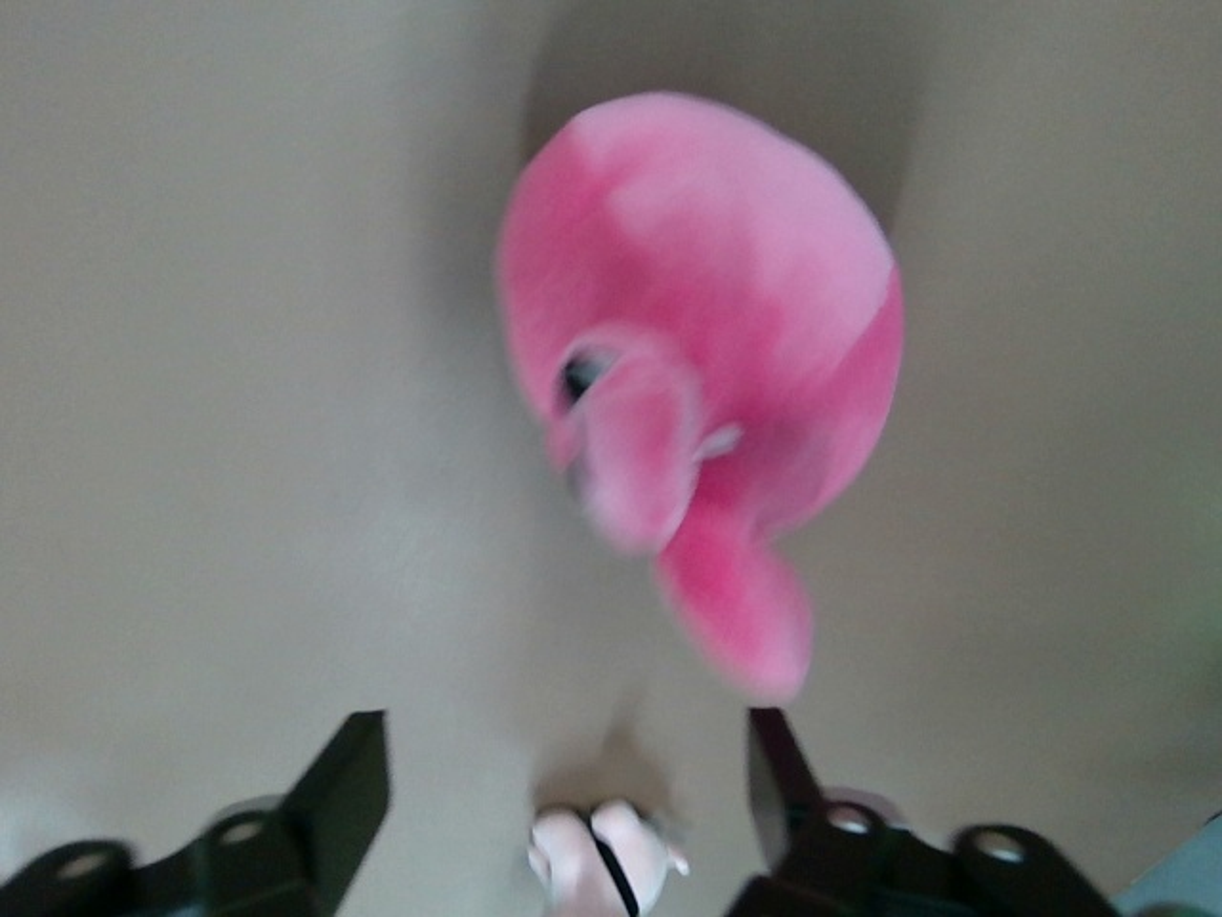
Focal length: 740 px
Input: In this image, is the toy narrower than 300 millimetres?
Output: Yes.
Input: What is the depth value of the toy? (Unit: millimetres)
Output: Roughly 224 millimetres.
